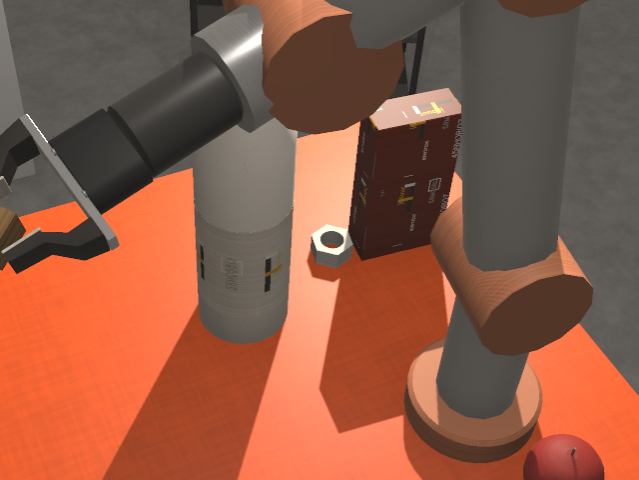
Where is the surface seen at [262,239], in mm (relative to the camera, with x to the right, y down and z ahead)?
(-49, 0, 899)

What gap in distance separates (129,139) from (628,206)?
6.639ft

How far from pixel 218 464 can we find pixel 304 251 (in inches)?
10.45

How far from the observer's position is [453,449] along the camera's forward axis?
2.990ft

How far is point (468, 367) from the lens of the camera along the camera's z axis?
871 mm

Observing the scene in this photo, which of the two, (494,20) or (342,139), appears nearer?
(494,20)

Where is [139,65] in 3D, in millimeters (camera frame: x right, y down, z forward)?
(-472, -456, 2727)

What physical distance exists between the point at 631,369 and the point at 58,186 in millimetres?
1329

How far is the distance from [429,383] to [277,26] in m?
0.421

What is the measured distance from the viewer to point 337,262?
3.503 ft

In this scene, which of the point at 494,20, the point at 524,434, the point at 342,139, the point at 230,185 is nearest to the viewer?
the point at 494,20

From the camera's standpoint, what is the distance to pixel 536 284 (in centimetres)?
76.0

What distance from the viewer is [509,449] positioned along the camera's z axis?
0.916 metres

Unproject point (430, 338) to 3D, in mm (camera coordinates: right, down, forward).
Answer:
(109, 96, 1018)

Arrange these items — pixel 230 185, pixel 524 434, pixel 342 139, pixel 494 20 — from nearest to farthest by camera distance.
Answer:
pixel 494 20
pixel 230 185
pixel 524 434
pixel 342 139

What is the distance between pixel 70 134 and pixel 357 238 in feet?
1.593

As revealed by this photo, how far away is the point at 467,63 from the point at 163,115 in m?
0.190

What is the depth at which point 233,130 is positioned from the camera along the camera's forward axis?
82.2 centimetres

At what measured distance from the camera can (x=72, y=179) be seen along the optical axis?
0.628 meters

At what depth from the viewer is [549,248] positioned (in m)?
0.766

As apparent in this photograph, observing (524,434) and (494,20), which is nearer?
(494,20)

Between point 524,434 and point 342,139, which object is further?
point 342,139

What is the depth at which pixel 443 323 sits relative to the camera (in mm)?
1032
